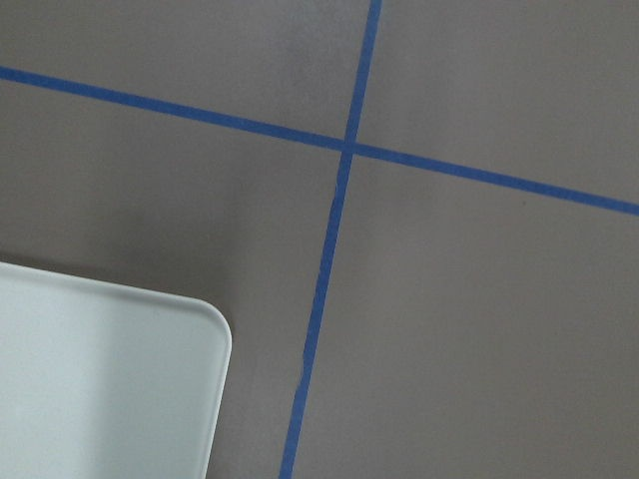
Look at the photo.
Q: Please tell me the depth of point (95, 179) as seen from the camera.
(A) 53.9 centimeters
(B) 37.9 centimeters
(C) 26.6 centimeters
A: B
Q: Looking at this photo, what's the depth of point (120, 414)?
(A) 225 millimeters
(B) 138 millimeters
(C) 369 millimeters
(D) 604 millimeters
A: C
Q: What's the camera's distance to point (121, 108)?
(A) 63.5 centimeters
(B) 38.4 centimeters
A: B
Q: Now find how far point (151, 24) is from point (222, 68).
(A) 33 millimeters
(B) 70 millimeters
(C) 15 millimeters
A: B
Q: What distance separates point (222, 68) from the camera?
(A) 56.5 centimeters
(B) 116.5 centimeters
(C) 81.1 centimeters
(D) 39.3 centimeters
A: D
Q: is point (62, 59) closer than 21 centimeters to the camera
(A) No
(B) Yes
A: A
